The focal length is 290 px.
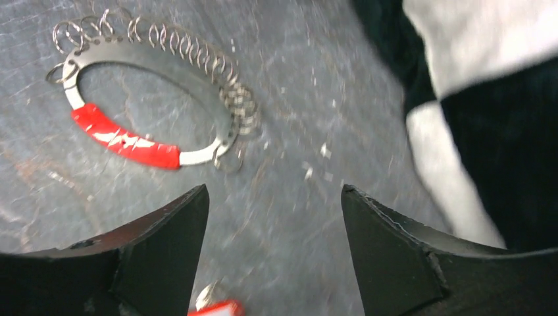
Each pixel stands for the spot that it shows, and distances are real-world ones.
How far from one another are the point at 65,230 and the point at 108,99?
96mm

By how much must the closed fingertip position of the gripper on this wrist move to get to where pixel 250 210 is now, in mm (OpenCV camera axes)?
(-19, 23, 67)

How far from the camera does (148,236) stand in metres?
0.083

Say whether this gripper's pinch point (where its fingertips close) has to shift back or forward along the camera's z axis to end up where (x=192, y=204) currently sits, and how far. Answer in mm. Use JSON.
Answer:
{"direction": "back", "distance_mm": 28}

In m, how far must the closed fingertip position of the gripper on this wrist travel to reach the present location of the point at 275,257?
0.086

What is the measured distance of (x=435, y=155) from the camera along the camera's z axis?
0.791 feet

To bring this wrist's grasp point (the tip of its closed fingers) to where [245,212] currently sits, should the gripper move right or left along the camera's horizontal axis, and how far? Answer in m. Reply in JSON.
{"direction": "left", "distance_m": 0.023}

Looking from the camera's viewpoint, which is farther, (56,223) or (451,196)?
(451,196)

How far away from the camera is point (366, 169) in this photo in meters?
0.251

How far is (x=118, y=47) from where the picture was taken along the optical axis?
0.720ft

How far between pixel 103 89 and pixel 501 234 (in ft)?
1.032

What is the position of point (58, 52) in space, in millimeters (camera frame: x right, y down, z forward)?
(-161, -78, 208)

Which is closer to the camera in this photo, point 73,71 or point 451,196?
point 73,71

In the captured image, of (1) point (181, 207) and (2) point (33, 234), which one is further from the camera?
(2) point (33, 234)

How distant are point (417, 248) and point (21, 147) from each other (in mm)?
239

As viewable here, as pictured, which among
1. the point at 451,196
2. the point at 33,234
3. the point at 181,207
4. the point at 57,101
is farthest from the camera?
the point at 451,196

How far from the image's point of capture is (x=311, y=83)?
0.257 meters

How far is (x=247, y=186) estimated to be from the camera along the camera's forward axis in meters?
0.220

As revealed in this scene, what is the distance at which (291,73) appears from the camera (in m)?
0.254

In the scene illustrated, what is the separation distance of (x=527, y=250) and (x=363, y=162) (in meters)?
0.126

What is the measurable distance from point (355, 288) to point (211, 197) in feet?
0.437

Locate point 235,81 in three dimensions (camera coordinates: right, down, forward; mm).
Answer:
(-35, -65, 238)

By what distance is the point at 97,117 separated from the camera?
20.2cm

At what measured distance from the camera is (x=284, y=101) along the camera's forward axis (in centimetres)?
24.5

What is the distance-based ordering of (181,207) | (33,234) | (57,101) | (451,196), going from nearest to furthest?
(181,207) → (33,234) → (57,101) → (451,196)

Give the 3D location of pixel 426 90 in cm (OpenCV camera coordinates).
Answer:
(12.7, -5.8, 24.1)

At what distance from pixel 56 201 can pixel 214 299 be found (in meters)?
0.124
